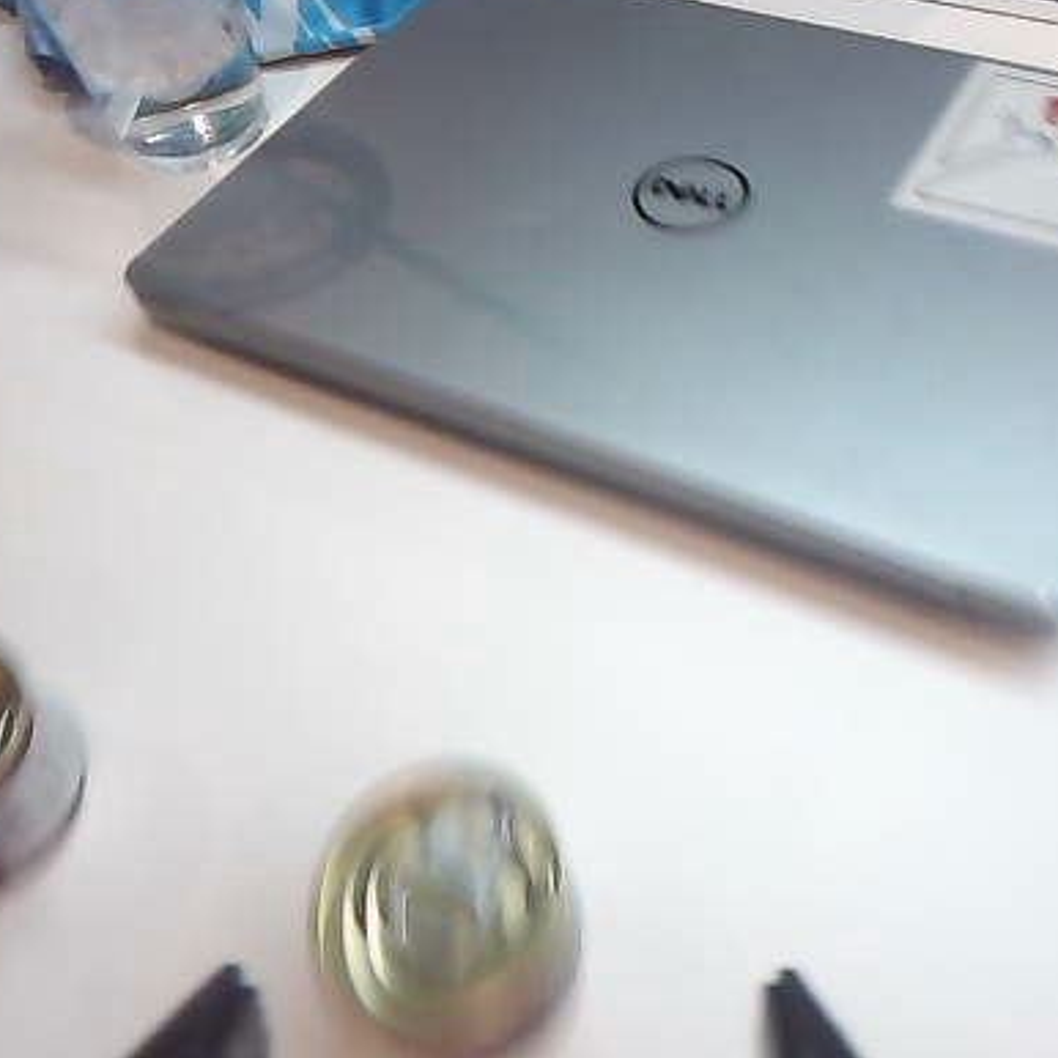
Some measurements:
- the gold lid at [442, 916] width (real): 6cm
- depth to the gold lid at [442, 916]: 25cm
